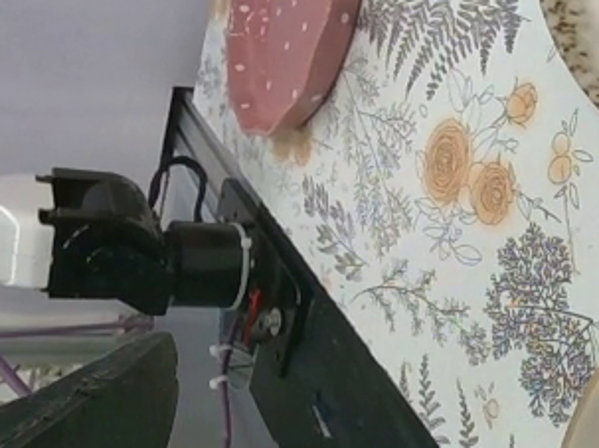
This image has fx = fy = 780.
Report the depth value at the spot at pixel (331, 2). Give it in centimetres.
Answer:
about 44.7 cm
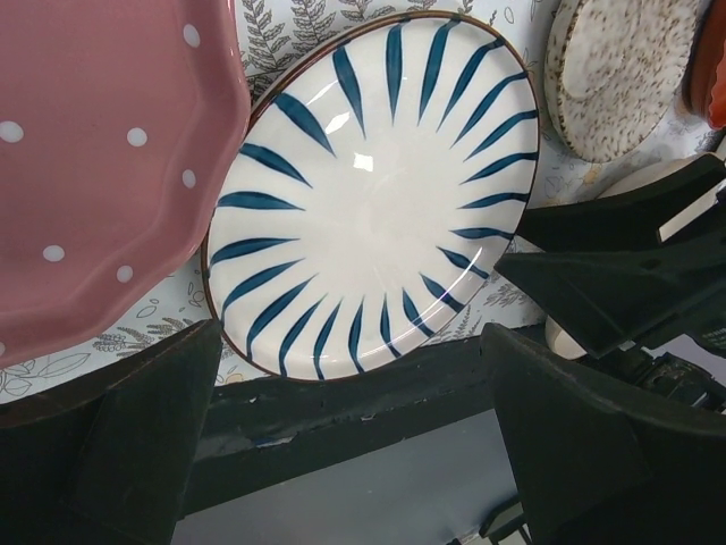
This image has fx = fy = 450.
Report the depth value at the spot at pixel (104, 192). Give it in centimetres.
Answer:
about 15.0 cm
